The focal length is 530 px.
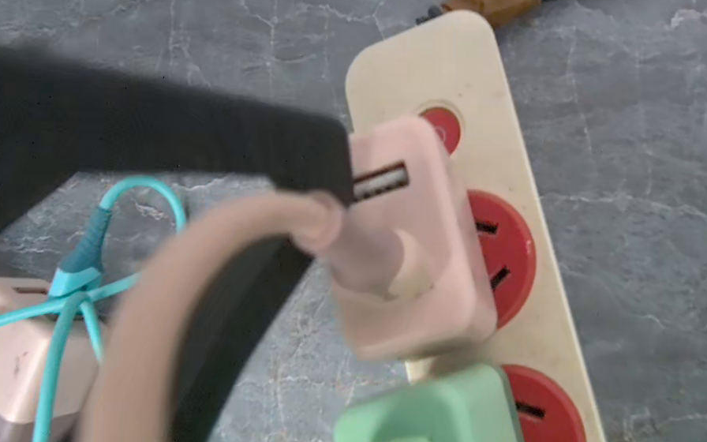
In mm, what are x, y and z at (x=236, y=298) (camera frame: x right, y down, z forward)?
(-16, 10, 77)

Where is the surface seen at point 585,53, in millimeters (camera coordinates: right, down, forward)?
(75, -50, 165)

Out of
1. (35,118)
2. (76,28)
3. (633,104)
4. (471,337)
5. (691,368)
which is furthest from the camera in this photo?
(76,28)

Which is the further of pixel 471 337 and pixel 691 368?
pixel 691 368

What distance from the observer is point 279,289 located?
0.274ft

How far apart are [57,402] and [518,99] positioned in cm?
18.7

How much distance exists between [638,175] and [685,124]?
1.9 centimetres

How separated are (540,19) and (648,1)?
0.110 feet

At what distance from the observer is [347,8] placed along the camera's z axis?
8.02 inches

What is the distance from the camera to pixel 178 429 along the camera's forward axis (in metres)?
0.068

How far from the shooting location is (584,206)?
15.6 cm

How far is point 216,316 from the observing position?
0.076 meters

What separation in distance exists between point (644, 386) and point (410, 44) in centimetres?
11.4

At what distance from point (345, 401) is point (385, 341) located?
90mm

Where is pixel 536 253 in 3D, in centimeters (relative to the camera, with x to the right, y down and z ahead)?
(4.8, 0.8, 13.1)

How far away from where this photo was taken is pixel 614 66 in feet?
0.525

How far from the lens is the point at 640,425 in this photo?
13.7 centimetres

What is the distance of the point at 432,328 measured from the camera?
9.0cm

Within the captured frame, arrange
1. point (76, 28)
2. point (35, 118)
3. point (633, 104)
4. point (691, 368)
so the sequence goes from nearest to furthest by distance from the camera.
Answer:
point (35, 118), point (691, 368), point (633, 104), point (76, 28)

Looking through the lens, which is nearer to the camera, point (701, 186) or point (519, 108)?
point (701, 186)

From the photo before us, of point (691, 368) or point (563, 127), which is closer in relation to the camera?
point (691, 368)

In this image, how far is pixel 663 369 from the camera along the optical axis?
5.41 inches

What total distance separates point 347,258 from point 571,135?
0.111m
